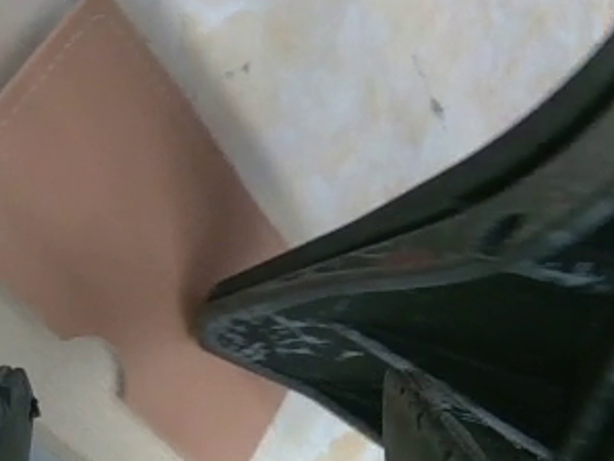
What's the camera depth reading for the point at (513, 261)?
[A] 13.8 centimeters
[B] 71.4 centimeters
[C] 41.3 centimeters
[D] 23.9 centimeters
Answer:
[A] 13.8 centimeters
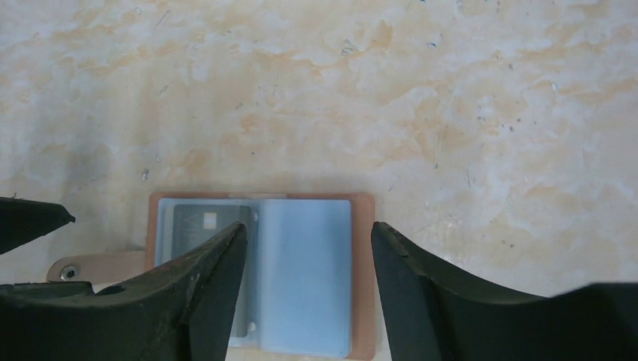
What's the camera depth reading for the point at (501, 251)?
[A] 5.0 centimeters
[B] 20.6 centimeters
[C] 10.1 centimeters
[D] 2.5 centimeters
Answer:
[B] 20.6 centimeters
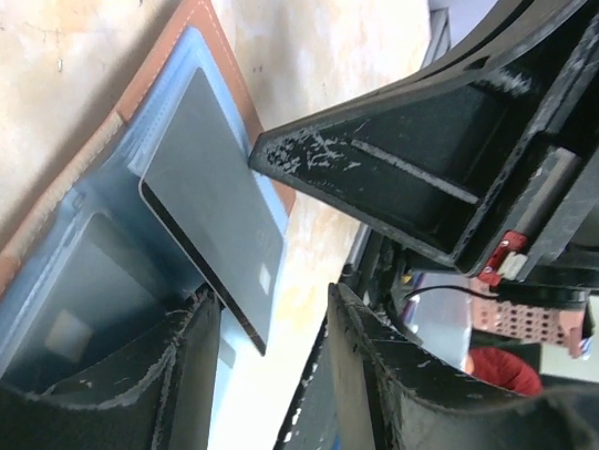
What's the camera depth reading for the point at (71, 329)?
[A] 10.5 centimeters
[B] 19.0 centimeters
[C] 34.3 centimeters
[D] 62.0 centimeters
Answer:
[A] 10.5 centimeters
